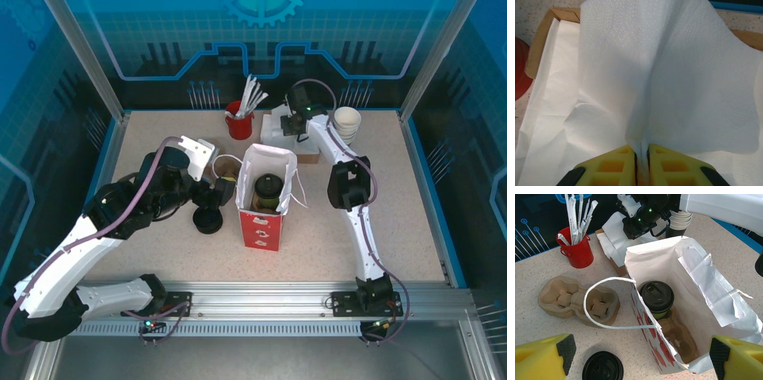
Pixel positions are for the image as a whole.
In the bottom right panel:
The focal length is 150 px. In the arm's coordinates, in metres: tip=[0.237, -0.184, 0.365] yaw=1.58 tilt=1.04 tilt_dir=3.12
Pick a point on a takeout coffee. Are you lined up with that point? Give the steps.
Takeout coffee: at (656, 295)
Going straight down, the gripper lands at: (633, 372)
Offset right in the picture ≈ 0.049 m
Offset up in the picture ≈ 0.160 m
Picture right, in the arm's axes = (cos(yaw), sin(yaw)) = (cos(1.58), sin(1.58)) = (-0.009, 1.000)
Picture up, in the arm's axes = (-sin(yaw), cos(yaw)) = (-1.000, -0.009)
Move = offset right × picture right + offset up × picture up = 0.049 × (-0.009, 1.000) + 0.160 × (-1.000, -0.009) = (-0.160, 0.048) m
New position = tip + move = (0.237, -0.184) + (-0.160, 0.048) = (0.077, -0.136) m
Length of the move = √((-0.160)² + 0.048²) = 0.167 m
Lined up (within 0.02 m)? 0.167 ≥ 0.02, so no
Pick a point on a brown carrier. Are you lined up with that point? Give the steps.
Brown carrier: at (681, 337)
Going straight down, the gripper lands at: (633, 372)
Offset right in the picture ≈ 0.127 m
Offset up in the picture ≈ 0.085 m
Picture right, in the arm's axes = (cos(yaw), sin(yaw)) = (cos(1.58), sin(1.58)) = (-0.009, 1.000)
Picture up, in the arm's axes = (-sin(yaw), cos(yaw)) = (-1.000, -0.009)
Move = offset right × picture right + offset up × picture up = 0.127 × (-0.009, 1.000) + 0.085 × (-1.000, -0.009) = (-0.086, 0.126) m
New position = tip + move = (0.237, -0.184) + (-0.086, 0.126) = (0.151, -0.058) m
Length of the move = √((-0.086)² + 0.126²) = 0.153 m
Lined up (within 0.02 m)? 0.153 ≥ 0.02, so no
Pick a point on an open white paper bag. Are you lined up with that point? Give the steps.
Open white paper bag: at (701, 290)
Going straight down, the gripper lands at: (633, 372)
Offset right in the picture ≈ 0.115 m
Offset up in the picture ≈ 0.121 m
Picture right, in the arm's axes = (cos(yaw), sin(yaw)) = (cos(1.58), sin(1.58)) = (-0.009, 1.000)
Picture up, in the arm's axes = (-sin(yaw), cos(yaw)) = (-1.000, -0.009)
Move = offset right × picture right + offset up × picture up = 0.115 × (-0.009, 1.000) + 0.121 × (-1.000, -0.009) = (-0.122, 0.114) m
New position = tip + move = (0.237, -0.184) + (-0.122, 0.114) = (0.115, -0.070) m
Length of the move = √((-0.122)² + 0.114²) = 0.167 m
Lined up (within 0.02 m)? 0.167 ≥ 0.02, so no
